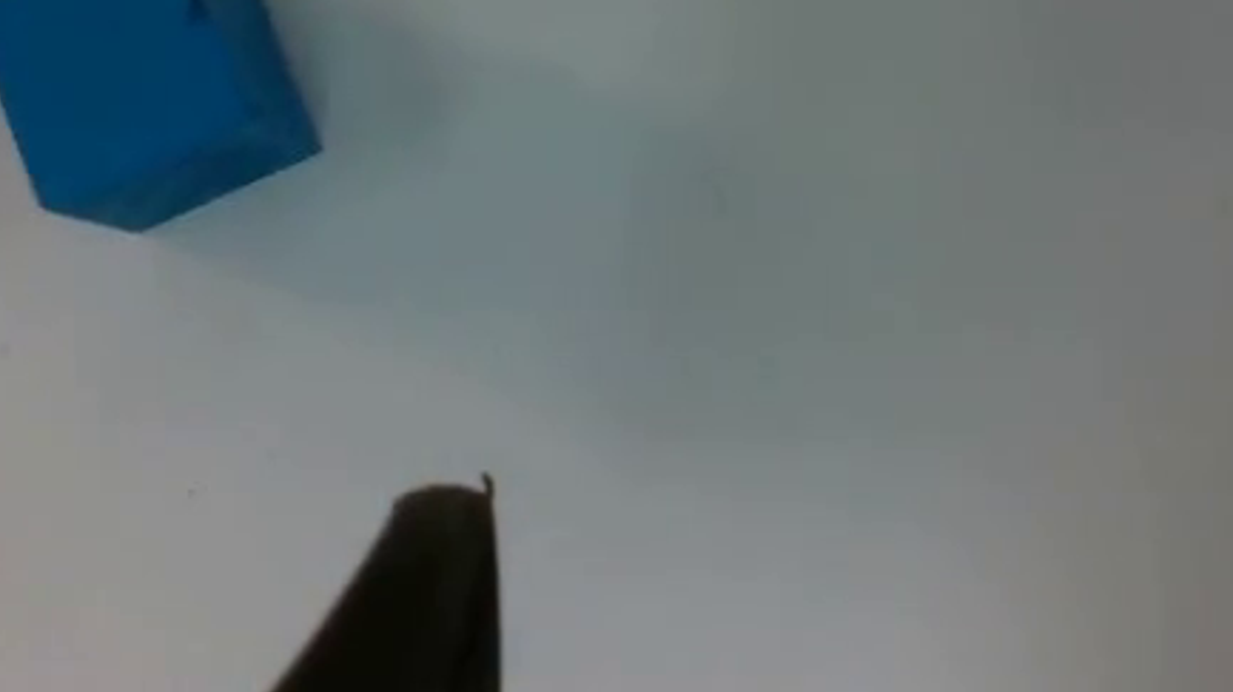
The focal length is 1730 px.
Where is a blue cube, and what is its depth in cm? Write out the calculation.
Location: (135, 61)
Edge pixels: (11, 127), (267, 23)
Size in pixels = sqrt((267 - 11)**2 + (127 - 23)**2) = 276 px
Actual size ~ 6.2 cm
Depth = focal length * actual size / size in pixels = 1730 * 6.2 / 276 = 38.9 cm
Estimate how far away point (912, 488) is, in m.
0.367
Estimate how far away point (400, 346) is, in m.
0.390
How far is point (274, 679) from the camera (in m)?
0.381
